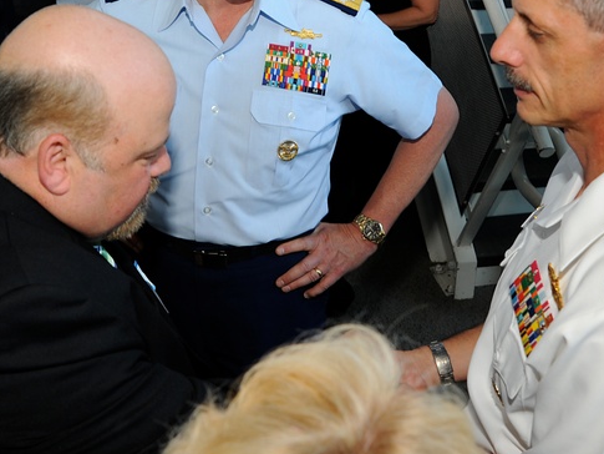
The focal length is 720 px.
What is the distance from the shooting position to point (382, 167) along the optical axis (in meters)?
3.51

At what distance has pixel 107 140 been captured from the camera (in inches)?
41.2

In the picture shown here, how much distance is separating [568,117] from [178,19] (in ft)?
3.24

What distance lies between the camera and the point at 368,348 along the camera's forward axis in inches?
28.4

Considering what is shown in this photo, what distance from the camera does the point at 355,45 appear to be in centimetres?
172

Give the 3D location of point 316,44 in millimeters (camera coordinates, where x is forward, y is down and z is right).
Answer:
(1703, -437, 35)

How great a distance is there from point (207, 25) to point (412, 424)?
1.28 m

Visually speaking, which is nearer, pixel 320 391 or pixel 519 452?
pixel 320 391

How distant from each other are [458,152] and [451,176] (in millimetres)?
175

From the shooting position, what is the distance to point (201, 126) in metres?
1.72

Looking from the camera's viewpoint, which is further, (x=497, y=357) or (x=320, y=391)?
(x=497, y=357)

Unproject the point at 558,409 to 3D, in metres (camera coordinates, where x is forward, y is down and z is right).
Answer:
(1.00, 0.24, 0.33)

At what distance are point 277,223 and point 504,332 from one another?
0.75 metres

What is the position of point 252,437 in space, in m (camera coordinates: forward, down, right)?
(0.63, 0.18, -0.04)

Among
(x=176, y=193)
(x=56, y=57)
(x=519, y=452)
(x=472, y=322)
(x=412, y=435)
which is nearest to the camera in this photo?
(x=412, y=435)

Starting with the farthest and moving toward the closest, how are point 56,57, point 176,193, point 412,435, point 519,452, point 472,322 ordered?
point 472,322 > point 176,193 > point 519,452 > point 56,57 > point 412,435

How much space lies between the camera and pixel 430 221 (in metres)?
3.47

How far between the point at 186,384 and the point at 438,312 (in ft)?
7.35

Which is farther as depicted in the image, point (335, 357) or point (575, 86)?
point (575, 86)

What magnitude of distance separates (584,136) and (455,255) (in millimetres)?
2086

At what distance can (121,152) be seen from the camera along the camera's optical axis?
107 centimetres

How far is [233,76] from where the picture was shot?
1.70 metres

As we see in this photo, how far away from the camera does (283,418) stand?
64cm
